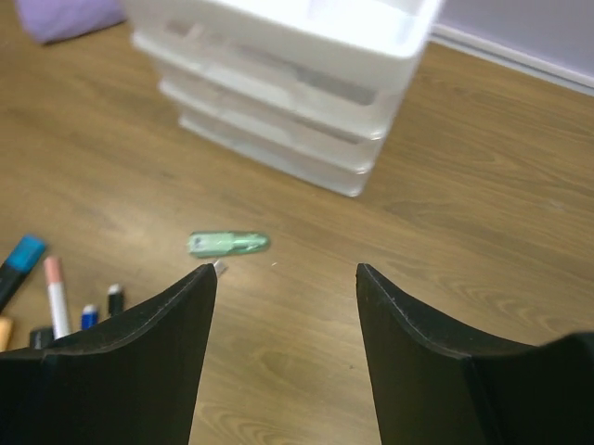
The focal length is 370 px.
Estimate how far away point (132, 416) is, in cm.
7.5
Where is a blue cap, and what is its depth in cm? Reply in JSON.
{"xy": [30, 249], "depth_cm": 38.9}
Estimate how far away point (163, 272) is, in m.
0.396
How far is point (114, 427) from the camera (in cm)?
7.0
